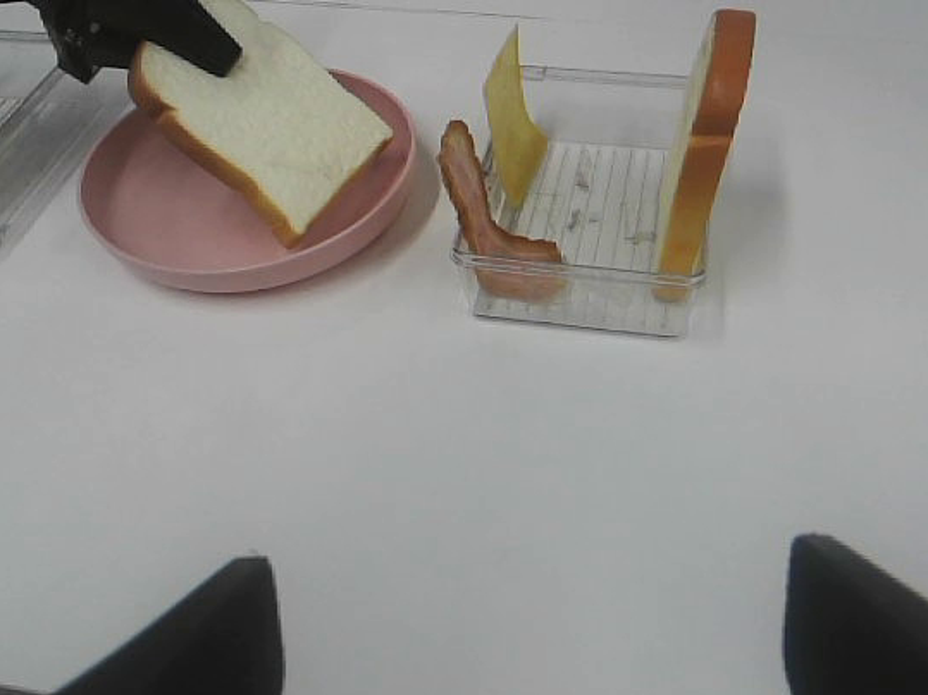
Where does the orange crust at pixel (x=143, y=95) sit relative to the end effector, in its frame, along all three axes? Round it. left by 20 cm, then up by 5 cm, then forward by 40 cm
